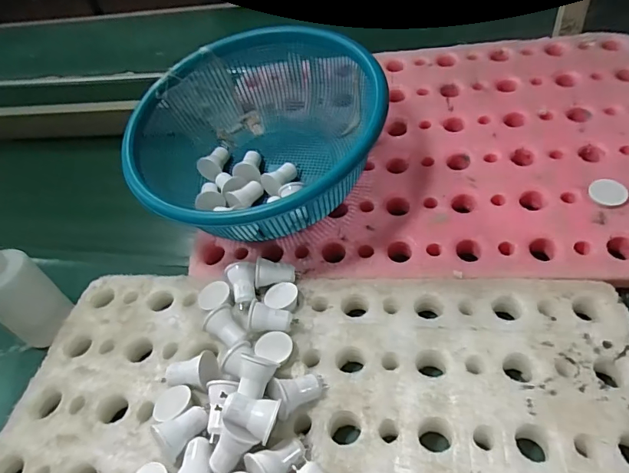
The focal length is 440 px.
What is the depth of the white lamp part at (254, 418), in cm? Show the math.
Endpoints: (224, 401), (275, 423)
Real size ≈ 4.3 cm
Size in the image = sqrt((275 - 224)^2 + (423 - 401)^2) = 56 px
Depth = focal length * real size / size in the image = 440 * 4.3 / 56 = 33.8 cm
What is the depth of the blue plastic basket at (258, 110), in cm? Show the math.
Endpoints: (123, 134), (379, 134)
Real size ≈ 29.9 cm
Size in the image = 379 - 123 = 256 px
Depth = focal length * real size / size in the image = 440 * 29.9 / 256 = 51.4 cm
